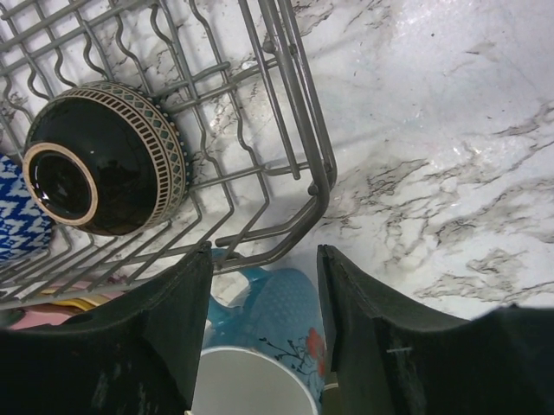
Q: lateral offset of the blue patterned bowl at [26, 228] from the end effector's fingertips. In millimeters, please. left 209
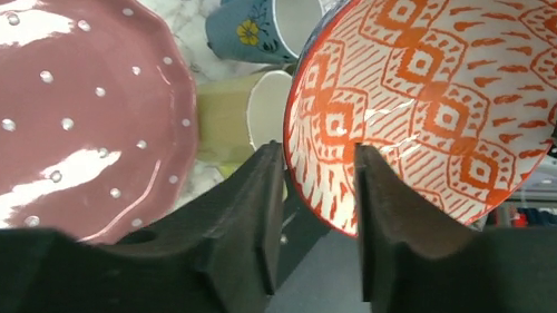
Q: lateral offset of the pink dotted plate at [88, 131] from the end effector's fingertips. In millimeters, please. left 163
